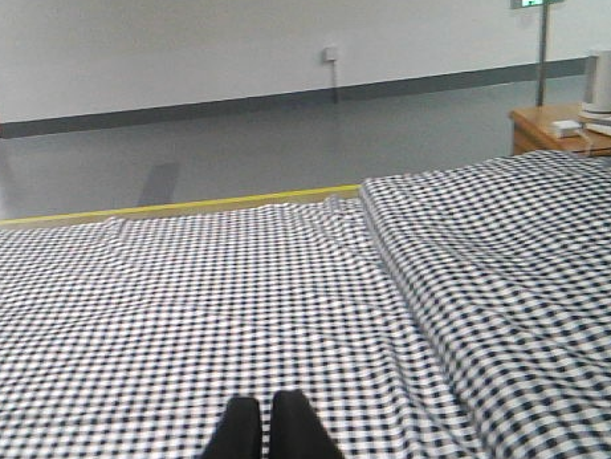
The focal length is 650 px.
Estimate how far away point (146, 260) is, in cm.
132.9
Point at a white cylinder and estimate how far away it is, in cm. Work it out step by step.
Pixel: (609, 64)
Endpoints: (606, 112), (609, 46)
Apparent span = √((609 − 606)² + (112 − 46)²) = 66 px
Real span ≈ 17.6 cm
Distance = focal length × real span ÷ apparent span = 650 × 17.6 ÷ 66 = 173.3 cm
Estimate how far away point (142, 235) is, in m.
1.461
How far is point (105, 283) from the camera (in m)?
1.250
